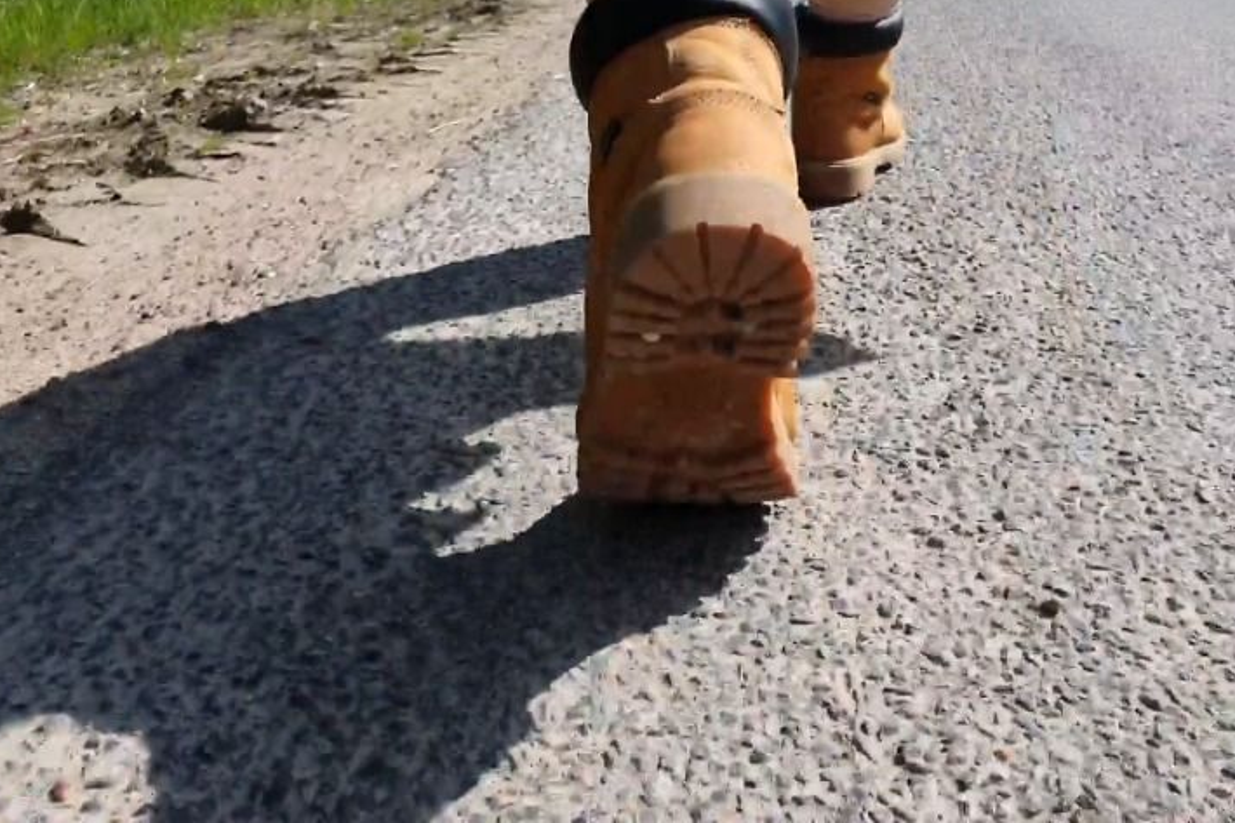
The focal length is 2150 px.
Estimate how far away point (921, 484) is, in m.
1.371
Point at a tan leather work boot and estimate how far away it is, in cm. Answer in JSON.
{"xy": [846, 107], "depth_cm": 168.4}
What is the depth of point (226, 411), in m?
1.419
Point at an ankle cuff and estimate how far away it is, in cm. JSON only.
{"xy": [847, 33], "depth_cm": 166.8}
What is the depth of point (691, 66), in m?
1.269
